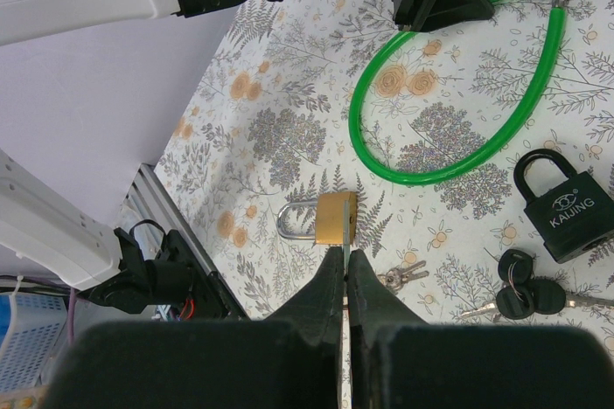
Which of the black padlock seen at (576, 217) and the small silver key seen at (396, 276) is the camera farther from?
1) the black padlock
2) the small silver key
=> 2) the small silver key
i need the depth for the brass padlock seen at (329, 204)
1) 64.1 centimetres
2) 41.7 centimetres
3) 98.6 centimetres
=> 2) 41.7 centimetres
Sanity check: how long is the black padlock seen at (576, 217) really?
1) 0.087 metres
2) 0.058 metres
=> 1) 0.087 metres
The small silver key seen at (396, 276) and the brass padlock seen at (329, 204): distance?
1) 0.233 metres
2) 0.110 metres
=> 2) 0.110 metres
